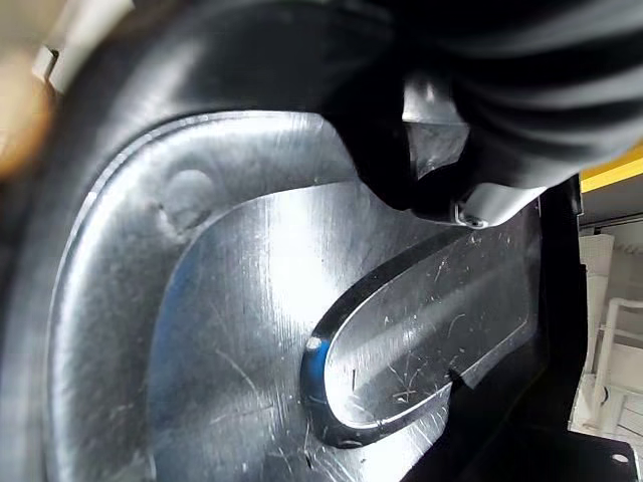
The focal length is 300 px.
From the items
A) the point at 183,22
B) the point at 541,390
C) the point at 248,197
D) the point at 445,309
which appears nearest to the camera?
the point at 183,22

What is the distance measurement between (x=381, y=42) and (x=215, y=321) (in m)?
0.075

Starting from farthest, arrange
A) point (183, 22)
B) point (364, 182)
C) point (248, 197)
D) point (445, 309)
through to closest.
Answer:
point (445, 309) > point (364, 182) > point (248, 197) > point (183, 22)

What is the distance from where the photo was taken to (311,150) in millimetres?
79

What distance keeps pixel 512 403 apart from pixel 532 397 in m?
0.034

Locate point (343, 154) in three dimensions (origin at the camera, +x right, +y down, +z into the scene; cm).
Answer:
(0.3, -2.7, 8.6)

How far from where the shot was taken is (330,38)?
66mm

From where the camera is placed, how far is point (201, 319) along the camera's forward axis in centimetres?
6.7

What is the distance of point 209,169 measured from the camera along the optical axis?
64 mm

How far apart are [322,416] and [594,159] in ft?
0.303

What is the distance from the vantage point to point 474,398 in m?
0.140

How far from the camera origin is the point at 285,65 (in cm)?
6.5

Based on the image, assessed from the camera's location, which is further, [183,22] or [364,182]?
[364,182]

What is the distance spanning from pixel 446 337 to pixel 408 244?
5.0 cm

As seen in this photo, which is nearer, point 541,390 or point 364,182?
point 364,182

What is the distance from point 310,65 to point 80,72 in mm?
43

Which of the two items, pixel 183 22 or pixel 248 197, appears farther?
pixel 248 197

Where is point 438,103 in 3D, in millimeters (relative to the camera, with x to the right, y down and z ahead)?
(30, -41, 85)

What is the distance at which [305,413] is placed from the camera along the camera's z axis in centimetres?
8.6

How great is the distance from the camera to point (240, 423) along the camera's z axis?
0.243 feet

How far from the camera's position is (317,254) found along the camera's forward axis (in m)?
0.085

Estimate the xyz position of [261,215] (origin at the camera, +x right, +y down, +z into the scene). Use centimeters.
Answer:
(-1.7, -0.8, 7.4)

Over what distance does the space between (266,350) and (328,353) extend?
0.021m
